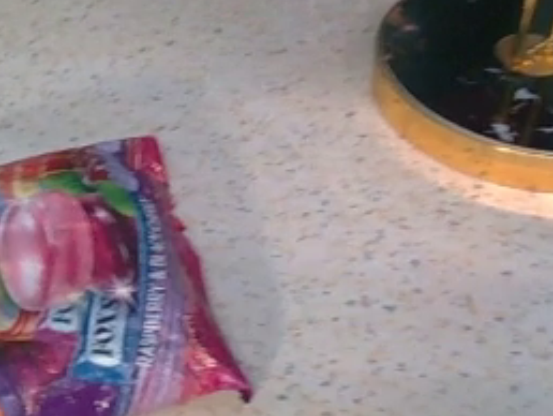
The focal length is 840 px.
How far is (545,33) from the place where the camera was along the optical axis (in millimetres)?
411

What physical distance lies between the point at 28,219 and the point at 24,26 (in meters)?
0.19

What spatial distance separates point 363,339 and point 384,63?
149 mm

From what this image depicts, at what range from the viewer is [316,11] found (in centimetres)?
46.5

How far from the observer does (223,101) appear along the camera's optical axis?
40.5 cm

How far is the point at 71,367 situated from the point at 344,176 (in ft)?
0.50

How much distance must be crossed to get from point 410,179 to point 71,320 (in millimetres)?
163

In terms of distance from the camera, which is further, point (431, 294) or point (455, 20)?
point (455, 20)

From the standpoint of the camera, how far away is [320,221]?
0.35 m

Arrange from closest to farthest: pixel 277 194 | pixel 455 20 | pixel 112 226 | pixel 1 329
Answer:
pixel 1 329
pixel 112 226
pixel 277 194
pixel 455 20

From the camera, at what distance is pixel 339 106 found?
1.323ft

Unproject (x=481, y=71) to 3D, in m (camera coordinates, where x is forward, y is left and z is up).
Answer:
(0.391, -0.097, 0.064)

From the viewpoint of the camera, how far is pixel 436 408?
0.28 m

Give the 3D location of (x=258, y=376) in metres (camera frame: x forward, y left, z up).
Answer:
(0.292, 0.006, -0.059)

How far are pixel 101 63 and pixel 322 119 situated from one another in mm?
119

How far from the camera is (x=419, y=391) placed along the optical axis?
0.943 ft

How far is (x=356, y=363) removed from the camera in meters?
0.30

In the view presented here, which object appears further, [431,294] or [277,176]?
[277,176]

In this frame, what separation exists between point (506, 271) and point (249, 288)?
0.335ft

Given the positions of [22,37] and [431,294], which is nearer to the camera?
[431,294]

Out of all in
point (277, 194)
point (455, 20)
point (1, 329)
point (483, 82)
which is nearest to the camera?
point (1, 329)

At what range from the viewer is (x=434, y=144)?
0.37 metres

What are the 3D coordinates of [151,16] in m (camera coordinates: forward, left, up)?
(0.461, 0.068, 0.105)
